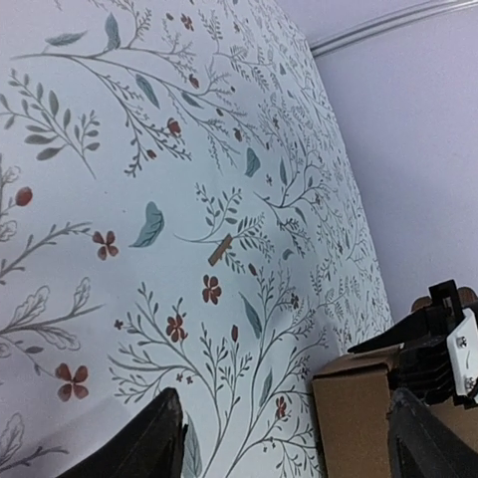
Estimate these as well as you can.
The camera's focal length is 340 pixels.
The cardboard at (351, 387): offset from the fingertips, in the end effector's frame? It's 4.8 cm to the right, 11.3 cm down and 9.9 cm forward in the gripper's frame.
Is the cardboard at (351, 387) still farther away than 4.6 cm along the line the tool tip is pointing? yes
